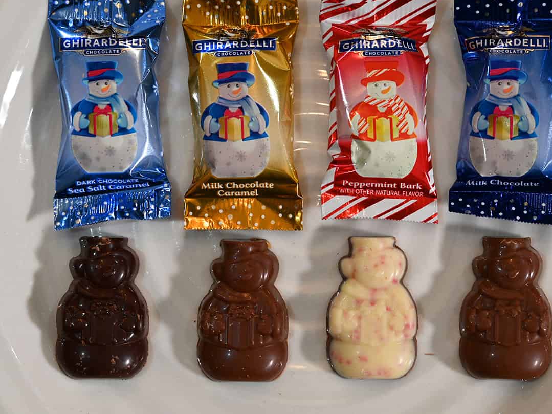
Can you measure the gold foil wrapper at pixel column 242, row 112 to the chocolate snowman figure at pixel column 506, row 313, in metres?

~0.110 metres

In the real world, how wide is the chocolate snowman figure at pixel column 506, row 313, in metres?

~0.029 metres

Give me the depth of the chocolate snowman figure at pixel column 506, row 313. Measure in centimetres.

~28.3 centimetres

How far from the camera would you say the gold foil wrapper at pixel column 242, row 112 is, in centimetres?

~29.2 centimetres

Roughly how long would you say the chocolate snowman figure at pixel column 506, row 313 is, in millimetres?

~46 millimetres

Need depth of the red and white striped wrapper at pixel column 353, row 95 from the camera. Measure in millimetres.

~293 millimetres

